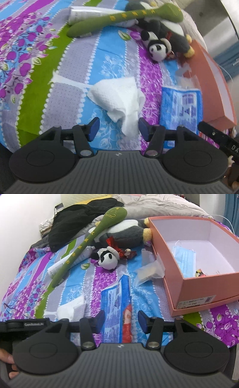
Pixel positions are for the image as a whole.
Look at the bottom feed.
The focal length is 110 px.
1. From the camera's point of view, is the blue face mask located at (184,259) more than 79 centimeters away?
No
2. Give me the range from the camera to the grey penguin plush located at (128,232).
~35.5 centimeters
3. Seen from the camera, which is farther off, the white tube located at (60,267) or the small toy located at (199,273)?
The white tube
4. Camera distance of the pink cardboard box located at (167,256)?
~21.1 centimeters
5. Say how far the long green plush located at (92,238) is from point (56,316).
~31.3 centimeters
